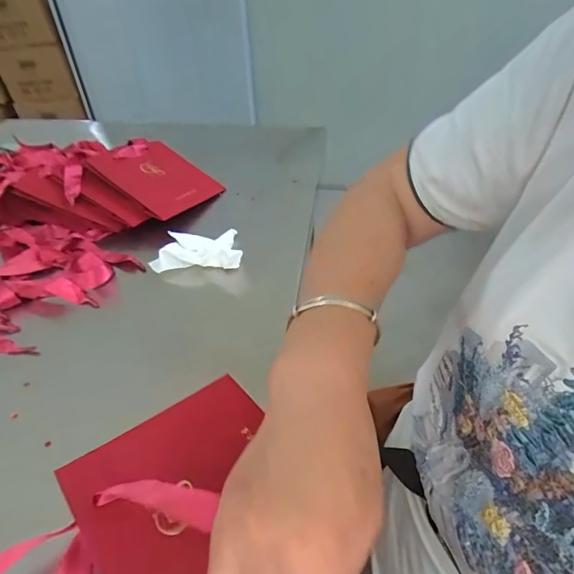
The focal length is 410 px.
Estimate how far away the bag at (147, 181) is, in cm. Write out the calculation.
Edge pixels: (86, 160), (225, 189)
Physical span ≈ 20.4 cm
Apparent span = √((225 - 86)² + (189 - 160)²) = 142 px
Depth = focal length · physical span / apparent span = 410 · 20.4 / 142 = 58.9 cm
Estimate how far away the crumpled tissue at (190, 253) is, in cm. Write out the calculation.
Edge pixels: (148, 263), (241, 259)
Physical span ≈ 11.3 cm
Apparent span = √((241 - 148)² + (263 - 259)²) = 93 px
Depth = focal length · physical span / apparent span = 410 · 11.3 / 93 = 49.8 cm
